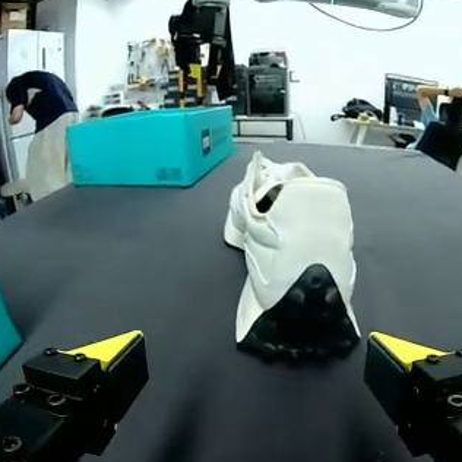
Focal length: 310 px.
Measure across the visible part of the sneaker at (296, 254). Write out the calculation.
Physical size ≈ 6.7 cm
Endpoints: (246, 259), (351, 250)
Apparent size = sqrt((351 - 246)^2 + (259 - 250)^2) = 105 px
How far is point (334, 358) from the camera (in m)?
0.20
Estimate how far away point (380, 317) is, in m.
0.24
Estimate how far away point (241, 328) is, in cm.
21.3
